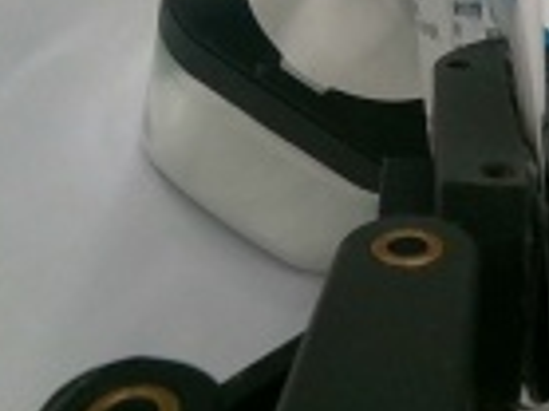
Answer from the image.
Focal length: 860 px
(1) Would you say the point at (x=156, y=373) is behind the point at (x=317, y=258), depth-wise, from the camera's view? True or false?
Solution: False
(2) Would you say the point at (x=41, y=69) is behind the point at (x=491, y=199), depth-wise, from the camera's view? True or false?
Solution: True
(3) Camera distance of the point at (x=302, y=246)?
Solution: 0.23 m
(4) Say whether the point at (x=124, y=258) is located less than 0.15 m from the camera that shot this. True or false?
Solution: False
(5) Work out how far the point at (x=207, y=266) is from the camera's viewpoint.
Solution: 0.24 m
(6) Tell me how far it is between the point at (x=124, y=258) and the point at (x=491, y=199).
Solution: 0.17 m
